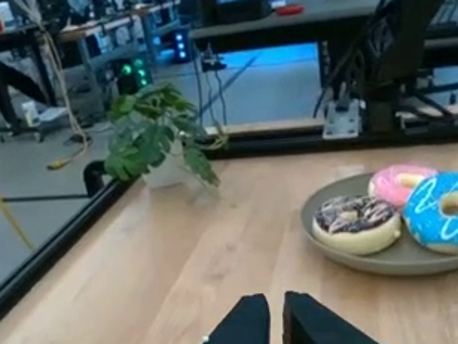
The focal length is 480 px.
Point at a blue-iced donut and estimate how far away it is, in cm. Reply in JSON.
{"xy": [454, 210], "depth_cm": 42.7}
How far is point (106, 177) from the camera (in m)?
0.72
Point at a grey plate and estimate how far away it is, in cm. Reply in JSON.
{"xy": [405, 259], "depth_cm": 42.6}
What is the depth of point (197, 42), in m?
1.19
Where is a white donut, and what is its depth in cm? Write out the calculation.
Location: (356, 225)
Edge pixels: (313, 225), (400, 225)
Size in the image = 400 − 313 = 87 px
Physical size ≈ 8.1 cm
Depth = focal length × physical size ÷ size in the image = 480 × 8.1 ÷ 87 = 44.7 cm
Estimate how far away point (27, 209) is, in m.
2.94
